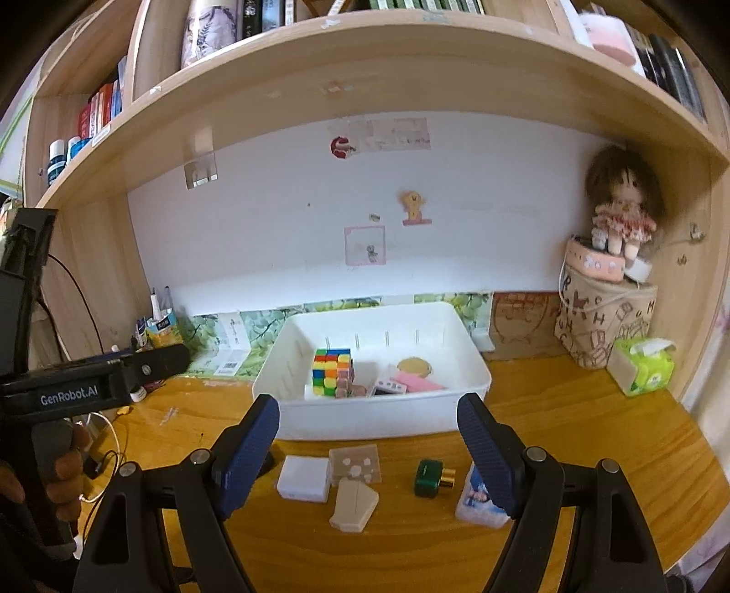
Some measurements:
How far is the spot at <506, 279> from me, looking through this camera (centimeters)? Format: JSON
=> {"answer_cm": 49.4}
Using depth, how far is the spot at <571, 206> from the spot at <306, 532> (centimeters)? Format: JSON
=> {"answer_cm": 67.3}
If I'm looking through this camera, how far away is the spot at <571, 206> (centimeters)? Format: JSON
=> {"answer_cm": 41.0}
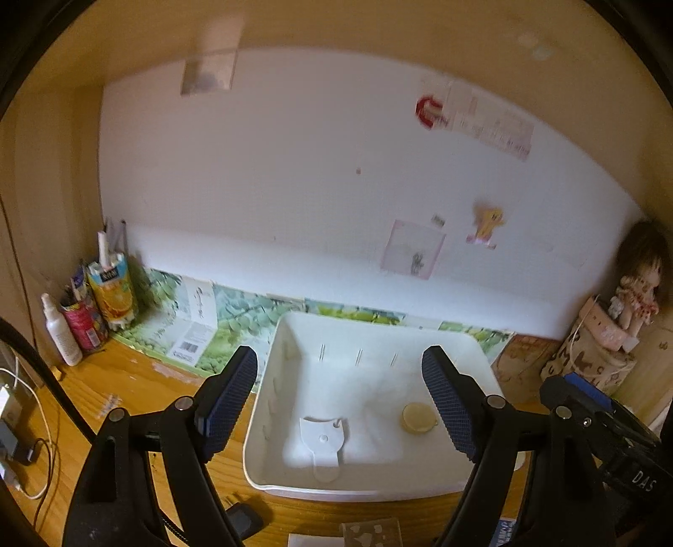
How far is the spot at <287, 195> from me, looking through this camera (centimeters)? Format: JSON
=> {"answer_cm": 30.5}
Using depth, how far is the spot at <287, 195> from the spot at <478, 290> (centimeters)? Format: JSON
=> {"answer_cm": 30.2}
If I'm looking through this camera, how far away is the spot at <472, 141> (centimeters)? Format: JSON
=> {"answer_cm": 24.8}
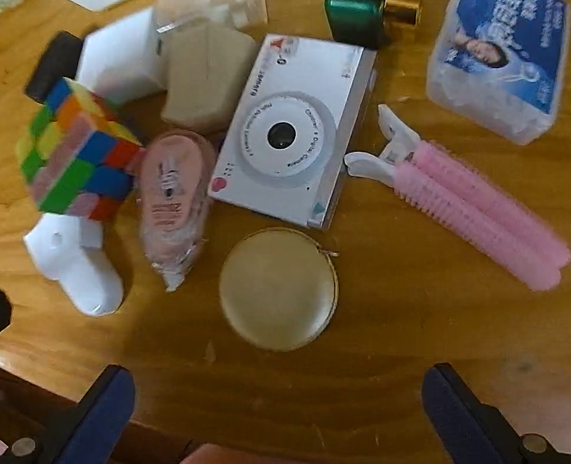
How far is the spot at <306, 129> from me, looking through this camera (centimeters)? Format: JSON
=> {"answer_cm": 14.9}
Using depth, how far is the spot at <249, 302> from the spot at <164, 202> (centimeters)? Format: JSON
=> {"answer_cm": 6.5}
If I'm looking through this camera, how far away is the spot at <403, 162> (centimeters)? Format: JSON
=> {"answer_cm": 13.9}
